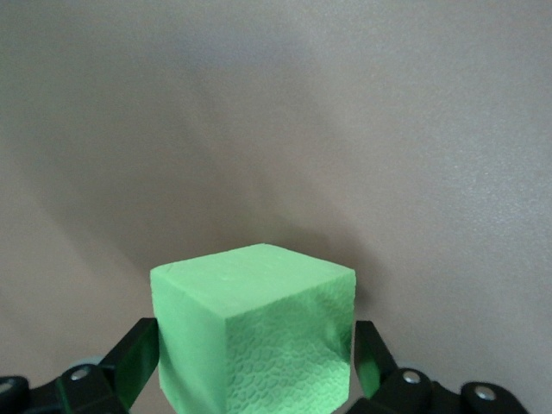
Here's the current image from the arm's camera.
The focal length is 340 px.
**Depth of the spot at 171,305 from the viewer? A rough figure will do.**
13 centimetres

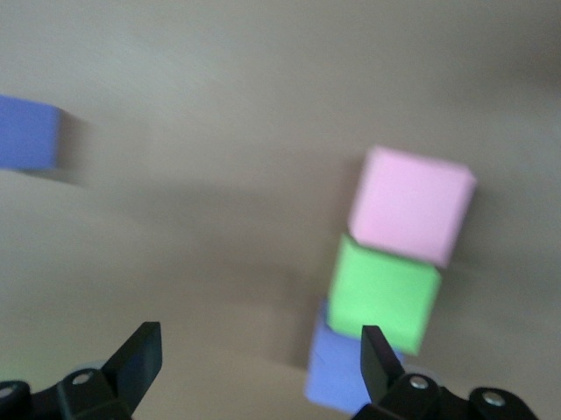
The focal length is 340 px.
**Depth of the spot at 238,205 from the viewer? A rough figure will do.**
30 centimetres

